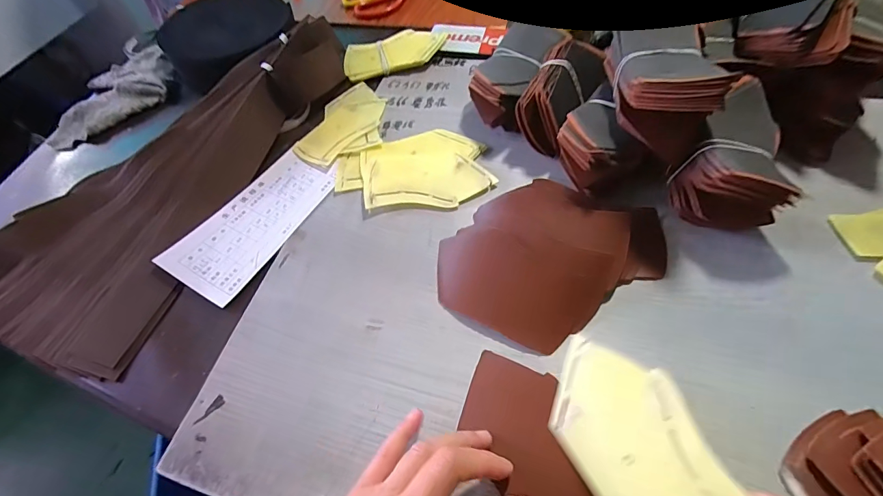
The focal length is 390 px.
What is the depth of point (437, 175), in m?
0.433
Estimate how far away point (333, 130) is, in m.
0.493
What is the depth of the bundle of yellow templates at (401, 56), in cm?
55.9
